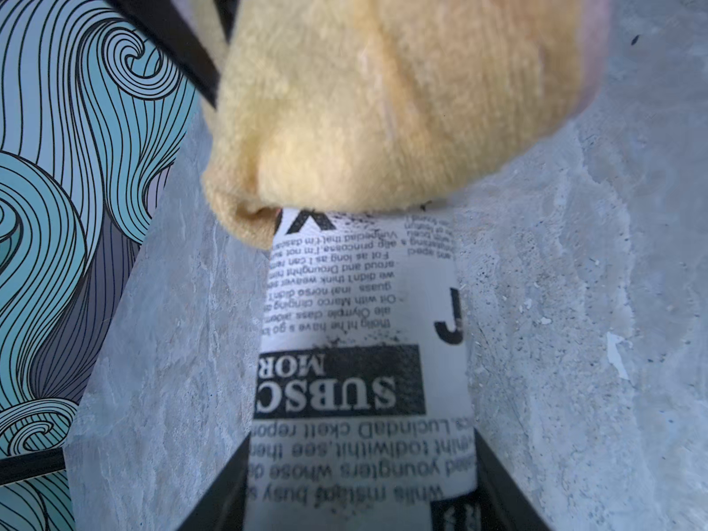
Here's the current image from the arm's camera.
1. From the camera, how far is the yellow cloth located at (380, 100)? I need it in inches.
2.3 in
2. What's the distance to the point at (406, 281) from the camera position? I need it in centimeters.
7.4 cm
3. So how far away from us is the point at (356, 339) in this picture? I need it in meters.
0.072 m
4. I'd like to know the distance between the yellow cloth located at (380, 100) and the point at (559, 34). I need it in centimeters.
3.2 cm
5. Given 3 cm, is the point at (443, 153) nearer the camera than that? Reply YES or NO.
NO
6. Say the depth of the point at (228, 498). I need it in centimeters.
7.1 cm
